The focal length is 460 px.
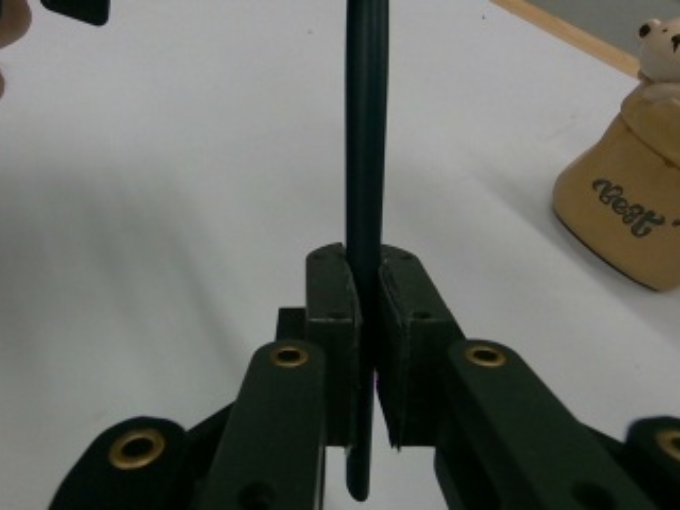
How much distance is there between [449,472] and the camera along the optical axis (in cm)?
7.0

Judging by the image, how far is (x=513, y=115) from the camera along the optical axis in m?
0.319

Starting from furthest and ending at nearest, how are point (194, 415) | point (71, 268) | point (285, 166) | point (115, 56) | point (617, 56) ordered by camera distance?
1. point (617, 56)
2. point (115, 56)
3. point (285, 166)
4. point (71, 268)
5. point (194, 415)

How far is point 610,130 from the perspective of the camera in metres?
0.214

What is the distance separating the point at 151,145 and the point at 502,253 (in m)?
0.195

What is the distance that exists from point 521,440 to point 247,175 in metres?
0.213

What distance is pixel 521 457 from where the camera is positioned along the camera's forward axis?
5.1 centimetres

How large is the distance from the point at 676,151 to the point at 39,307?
0.259 meters

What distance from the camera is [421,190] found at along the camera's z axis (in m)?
0.253

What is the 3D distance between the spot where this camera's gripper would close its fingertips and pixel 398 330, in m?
0.039

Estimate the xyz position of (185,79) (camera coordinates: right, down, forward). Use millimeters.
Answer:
(-103, -117, 302)

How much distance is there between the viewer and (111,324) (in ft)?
0.576

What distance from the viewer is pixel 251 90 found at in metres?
0.302

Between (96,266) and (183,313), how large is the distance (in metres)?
0.046

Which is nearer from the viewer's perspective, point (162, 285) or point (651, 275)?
point (162, 285)

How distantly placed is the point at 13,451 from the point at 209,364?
0.066m

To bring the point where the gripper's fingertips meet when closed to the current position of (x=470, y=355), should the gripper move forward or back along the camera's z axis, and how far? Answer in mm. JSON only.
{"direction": "back", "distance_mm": 43}

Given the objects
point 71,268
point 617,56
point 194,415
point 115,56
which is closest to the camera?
point 194,415

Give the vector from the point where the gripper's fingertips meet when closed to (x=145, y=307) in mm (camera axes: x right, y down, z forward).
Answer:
(-82, 15, 70)

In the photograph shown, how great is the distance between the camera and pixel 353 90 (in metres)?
0.071

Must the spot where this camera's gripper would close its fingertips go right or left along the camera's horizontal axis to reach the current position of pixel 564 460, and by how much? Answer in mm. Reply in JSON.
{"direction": "right", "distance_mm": 21}

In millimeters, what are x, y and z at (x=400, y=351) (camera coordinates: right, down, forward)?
(10, 15, 74)

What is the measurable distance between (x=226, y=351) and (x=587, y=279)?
170 mm

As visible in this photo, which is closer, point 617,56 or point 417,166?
point 417,166

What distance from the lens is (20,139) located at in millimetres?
241

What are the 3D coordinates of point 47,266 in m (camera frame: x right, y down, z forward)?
(-0.124, 0.005, 0.189)

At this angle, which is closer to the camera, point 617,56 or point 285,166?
point 285,166
